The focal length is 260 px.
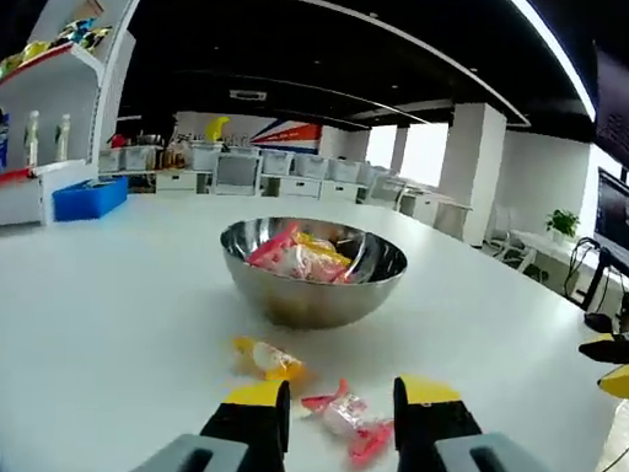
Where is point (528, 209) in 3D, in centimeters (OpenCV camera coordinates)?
(380.0, -56.9, 345.2)

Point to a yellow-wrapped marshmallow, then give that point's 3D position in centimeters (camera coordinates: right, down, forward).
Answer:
(264,358), at (-4.0, 9.3, 18.1)

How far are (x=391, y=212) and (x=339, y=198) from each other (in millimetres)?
1449

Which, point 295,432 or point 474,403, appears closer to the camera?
point 295,432

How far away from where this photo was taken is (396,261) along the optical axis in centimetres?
28.0

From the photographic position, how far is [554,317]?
0.323 m

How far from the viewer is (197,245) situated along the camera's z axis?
46.4cm

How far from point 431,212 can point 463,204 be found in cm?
111.9

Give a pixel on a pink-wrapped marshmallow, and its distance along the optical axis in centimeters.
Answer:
(347, 418), 13.8 centimeters

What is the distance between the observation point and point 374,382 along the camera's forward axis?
199mm

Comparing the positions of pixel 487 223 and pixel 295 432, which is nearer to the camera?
pixel 295 432

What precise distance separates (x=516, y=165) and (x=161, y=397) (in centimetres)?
548.3

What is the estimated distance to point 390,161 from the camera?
5.653 m

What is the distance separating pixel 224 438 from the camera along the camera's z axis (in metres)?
0.054

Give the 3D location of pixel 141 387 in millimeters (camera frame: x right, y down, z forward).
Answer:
(-146, 117, 149)

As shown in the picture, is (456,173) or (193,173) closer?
(193,173)

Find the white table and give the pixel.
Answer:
(85,326)

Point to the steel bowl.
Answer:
(312,272)

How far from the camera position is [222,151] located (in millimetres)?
2161

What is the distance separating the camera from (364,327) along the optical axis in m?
0.284

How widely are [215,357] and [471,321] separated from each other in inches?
13.27
